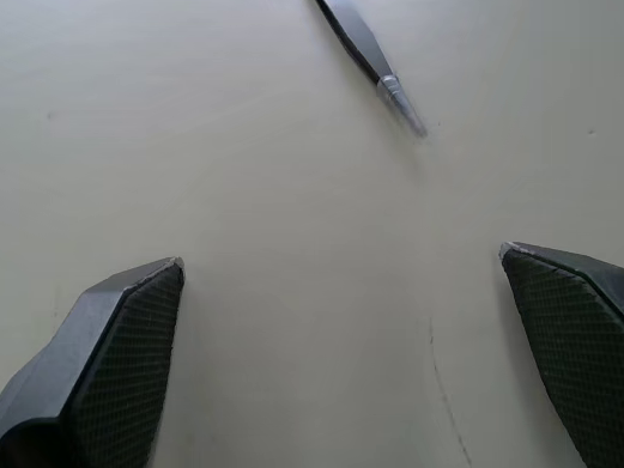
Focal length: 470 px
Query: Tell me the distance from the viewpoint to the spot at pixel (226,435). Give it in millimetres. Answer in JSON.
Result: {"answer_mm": 87}
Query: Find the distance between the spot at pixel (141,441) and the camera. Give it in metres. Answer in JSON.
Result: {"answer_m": 0.075}
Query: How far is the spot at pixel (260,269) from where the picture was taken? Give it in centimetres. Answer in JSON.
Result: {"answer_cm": 10.4}
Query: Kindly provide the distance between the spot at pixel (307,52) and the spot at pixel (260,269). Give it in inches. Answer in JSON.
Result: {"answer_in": 2.8}
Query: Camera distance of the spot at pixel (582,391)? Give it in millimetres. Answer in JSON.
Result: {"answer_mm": 76}
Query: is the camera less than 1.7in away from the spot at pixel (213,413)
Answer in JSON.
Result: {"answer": false}
